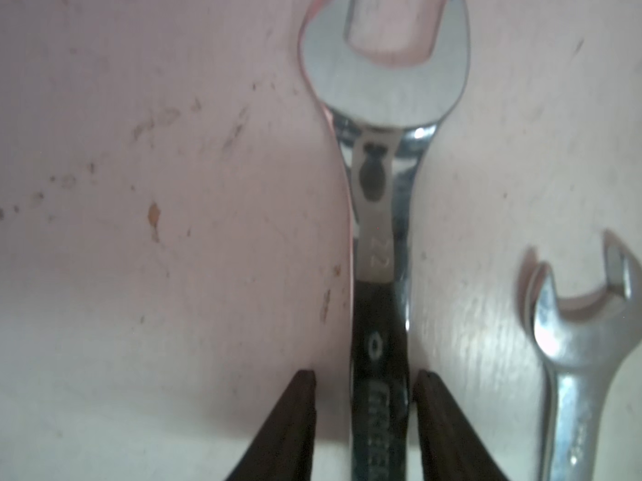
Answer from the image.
How far apart are the fingertips and the wrench at column 383, row 88, in millimetres? 83 millimetres.
